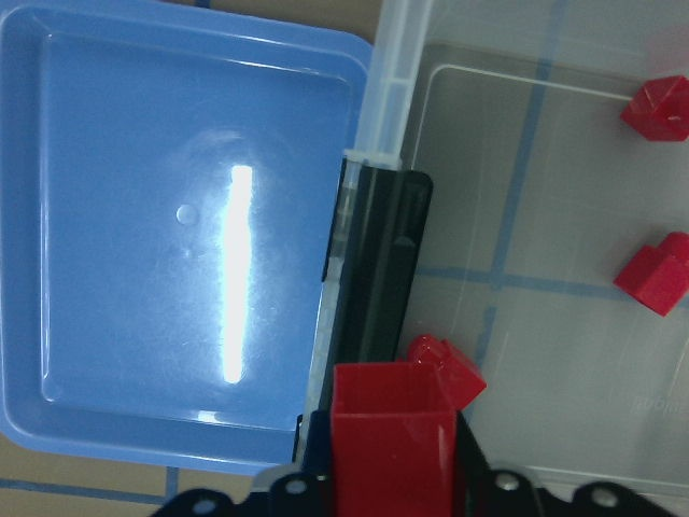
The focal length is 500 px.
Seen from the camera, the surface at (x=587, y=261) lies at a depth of 37.5 cm.
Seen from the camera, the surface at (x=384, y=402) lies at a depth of 14.1 cm.
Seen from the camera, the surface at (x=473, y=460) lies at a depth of 12.5 cm.
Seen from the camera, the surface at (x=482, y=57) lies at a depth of 33.8 cm.
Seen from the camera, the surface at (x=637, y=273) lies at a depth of 35.3 cm.
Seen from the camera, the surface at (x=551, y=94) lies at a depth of 34.4 cm.
